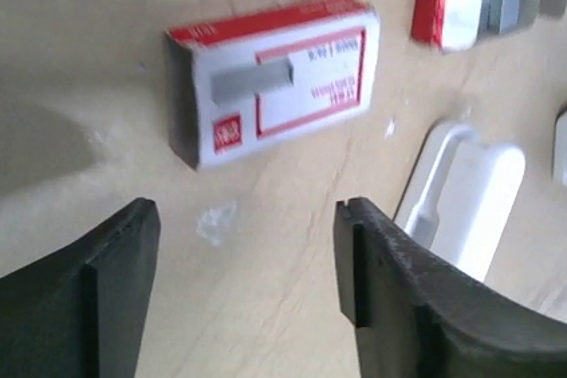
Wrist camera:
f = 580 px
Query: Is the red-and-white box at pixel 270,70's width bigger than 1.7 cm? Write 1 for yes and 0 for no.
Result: 1
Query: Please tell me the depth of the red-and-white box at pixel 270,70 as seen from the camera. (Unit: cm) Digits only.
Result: 16.5
